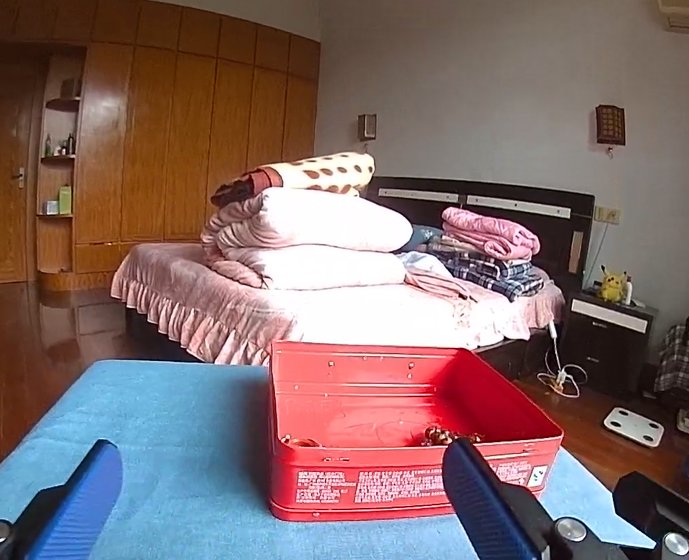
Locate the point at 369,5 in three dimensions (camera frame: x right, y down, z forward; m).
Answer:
(0.339, -2.669, 3.523)

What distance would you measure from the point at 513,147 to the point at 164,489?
2.941 meters

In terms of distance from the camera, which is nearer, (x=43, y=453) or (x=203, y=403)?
(x=43, y=453)

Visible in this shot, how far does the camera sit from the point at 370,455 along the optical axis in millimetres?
277

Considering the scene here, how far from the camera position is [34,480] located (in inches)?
9.89

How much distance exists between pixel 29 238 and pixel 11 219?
25.3 centimetres

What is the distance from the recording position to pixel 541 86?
2.472 meters

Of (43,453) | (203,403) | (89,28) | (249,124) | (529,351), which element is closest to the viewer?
(43,453)

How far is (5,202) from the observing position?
9.185 ft

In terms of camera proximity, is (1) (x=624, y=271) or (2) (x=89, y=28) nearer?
(1) (x=624, y=271)

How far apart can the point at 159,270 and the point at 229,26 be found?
284.0 cm

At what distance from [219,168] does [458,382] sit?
3530 mm

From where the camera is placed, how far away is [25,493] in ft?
0.763

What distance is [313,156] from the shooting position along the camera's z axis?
4.249 meters

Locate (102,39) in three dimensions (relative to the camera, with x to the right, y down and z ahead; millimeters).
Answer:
(-1859, -2041, 2664)

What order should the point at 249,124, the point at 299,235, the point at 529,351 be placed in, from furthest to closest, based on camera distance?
the point at 249,124 > the point at 529,351 > the point at 299,235

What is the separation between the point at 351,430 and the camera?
1.401 feet

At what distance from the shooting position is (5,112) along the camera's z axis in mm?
2628

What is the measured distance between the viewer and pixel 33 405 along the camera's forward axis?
1.246 m

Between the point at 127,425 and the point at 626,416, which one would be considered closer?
the point at 127,425

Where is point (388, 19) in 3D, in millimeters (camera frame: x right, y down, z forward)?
(487, -2388, 3385)

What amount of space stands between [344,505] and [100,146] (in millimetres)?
3454

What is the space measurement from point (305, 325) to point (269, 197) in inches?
16.05
